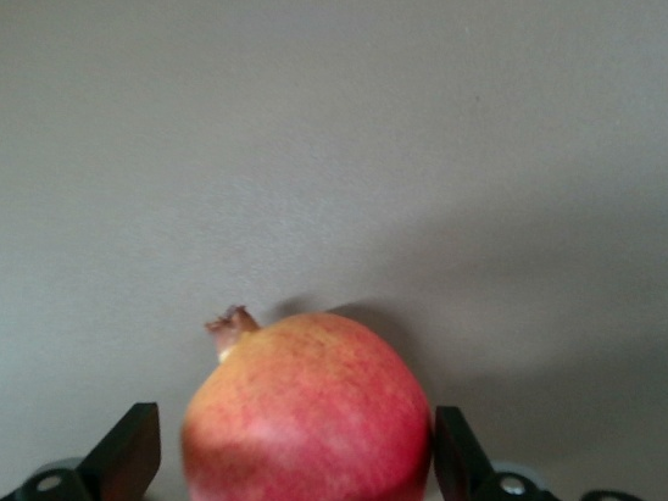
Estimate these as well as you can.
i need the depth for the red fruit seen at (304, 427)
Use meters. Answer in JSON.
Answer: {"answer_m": 0.122}
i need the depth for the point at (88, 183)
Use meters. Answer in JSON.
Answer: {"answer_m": 0.210}
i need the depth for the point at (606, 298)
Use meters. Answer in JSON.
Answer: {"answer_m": 0.164}
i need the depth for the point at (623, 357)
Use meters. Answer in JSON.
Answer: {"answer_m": 0.164}
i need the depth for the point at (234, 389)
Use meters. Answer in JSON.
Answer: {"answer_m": 0.131}
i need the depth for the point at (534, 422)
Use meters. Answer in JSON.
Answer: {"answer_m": 0.171}
